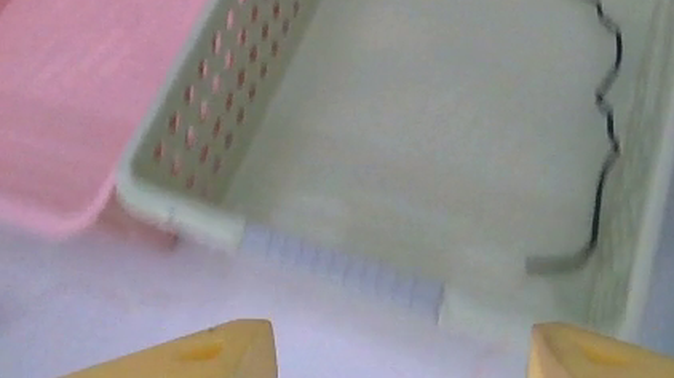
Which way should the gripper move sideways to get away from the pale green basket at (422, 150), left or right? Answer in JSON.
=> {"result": "left"}
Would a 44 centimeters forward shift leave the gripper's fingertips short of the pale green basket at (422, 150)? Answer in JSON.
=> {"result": false}
